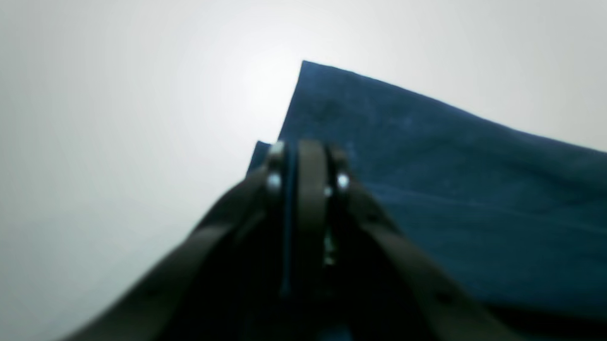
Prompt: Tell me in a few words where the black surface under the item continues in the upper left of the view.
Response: The surface there is pale, not black.

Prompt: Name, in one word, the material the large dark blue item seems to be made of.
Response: Fabric

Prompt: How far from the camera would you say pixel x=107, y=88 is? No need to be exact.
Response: 17cm

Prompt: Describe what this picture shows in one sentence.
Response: A dark blue piece of cloth lies on a plain, pale surface, with a blurry dark shape, probably part of the gripper, in front of it at the bottom of the view.

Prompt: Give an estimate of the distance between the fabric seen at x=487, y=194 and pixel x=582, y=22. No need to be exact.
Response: 12cm

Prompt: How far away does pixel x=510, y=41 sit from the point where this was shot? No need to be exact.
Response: 20cm

